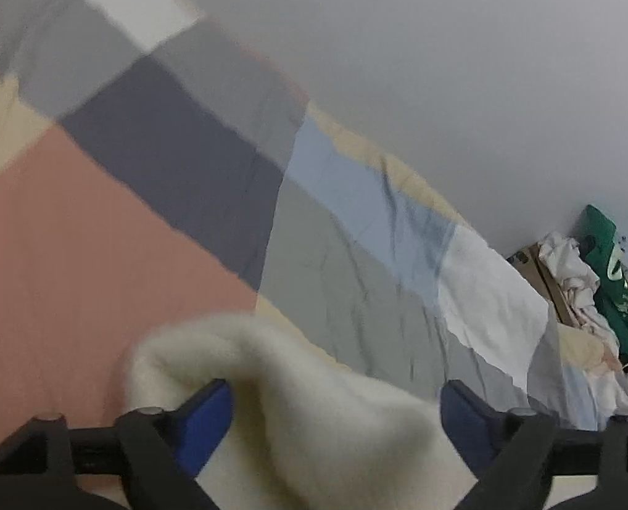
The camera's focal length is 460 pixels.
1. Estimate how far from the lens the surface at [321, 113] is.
23.2 in
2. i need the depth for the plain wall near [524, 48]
35.3 in
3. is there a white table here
No
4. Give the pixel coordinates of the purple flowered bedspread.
Not found
